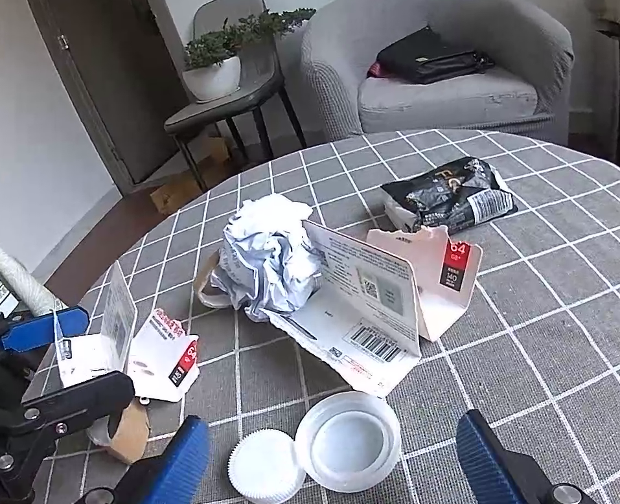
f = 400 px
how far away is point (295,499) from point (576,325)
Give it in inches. About 5.6 inches apart.
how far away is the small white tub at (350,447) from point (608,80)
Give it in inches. About 59.3 inches apart.
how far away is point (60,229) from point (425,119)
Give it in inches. About 76.1 inches apart.
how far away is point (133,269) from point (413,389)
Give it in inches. About 10.0 inches apart.
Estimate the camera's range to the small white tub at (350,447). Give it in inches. Looks like 5.4 inches.
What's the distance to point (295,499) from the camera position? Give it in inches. It's 5.1 inches away.
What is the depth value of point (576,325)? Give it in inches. Roughly 5.9 inches from the viewpoint.
